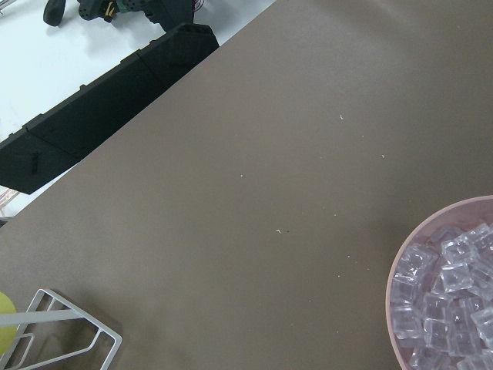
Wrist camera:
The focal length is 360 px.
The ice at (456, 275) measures 2.6 centimetres across.
